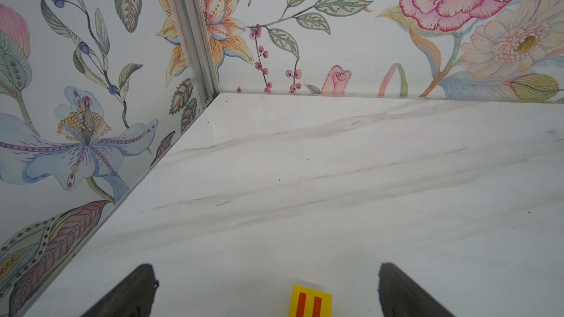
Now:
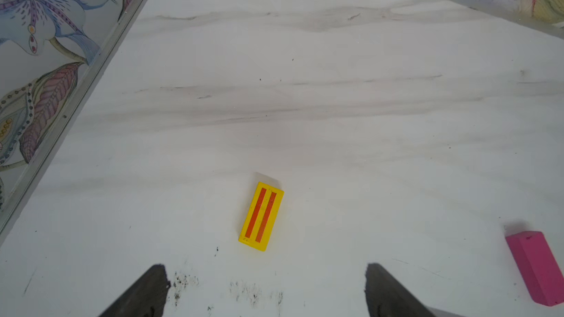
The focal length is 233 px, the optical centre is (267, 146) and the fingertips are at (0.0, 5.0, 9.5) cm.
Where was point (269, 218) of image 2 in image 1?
out of view
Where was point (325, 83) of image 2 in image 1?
[346, 172]
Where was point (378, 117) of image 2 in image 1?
[418, 193]
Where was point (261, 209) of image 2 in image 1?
out of view
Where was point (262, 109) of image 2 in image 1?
[285, 205]
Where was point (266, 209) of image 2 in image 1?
out of view
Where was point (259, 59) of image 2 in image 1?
[276, 165]
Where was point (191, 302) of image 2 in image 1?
out of view
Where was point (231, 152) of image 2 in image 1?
[255, 256]
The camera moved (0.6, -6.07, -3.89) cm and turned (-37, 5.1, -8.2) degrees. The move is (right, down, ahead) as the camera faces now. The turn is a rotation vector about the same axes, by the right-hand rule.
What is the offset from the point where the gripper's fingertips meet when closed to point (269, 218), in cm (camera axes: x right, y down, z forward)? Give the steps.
In image 1: out of view, so can't triangulate
Depth ≈ 23.1 cm
Right of the camera ≈ 0.3 cm
Down from the camera ≈ 6.6 cm
Offset = (right, down, depth) − fingertips = (0.3, 6.6, 23.1) − (0.0, 5.0, 9.5) = (0.3, 1.6, 13.6) cm
Between the fingers? no
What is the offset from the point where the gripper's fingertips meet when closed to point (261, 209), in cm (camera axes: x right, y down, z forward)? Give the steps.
In image 1: out of view, so can't triangulate
Depth ≈ 23.3 cm
Right of the camera ≈ -0.5 cm
Down from the camera ≈ 5.9 cm
Offset = (right, down, depth) − fingertips = (-0.5, 5.9, 23.3) − (0.0, 5.0, 9.5) = (-0.5, 0.9, 13.8) cm
Between the fingers? no
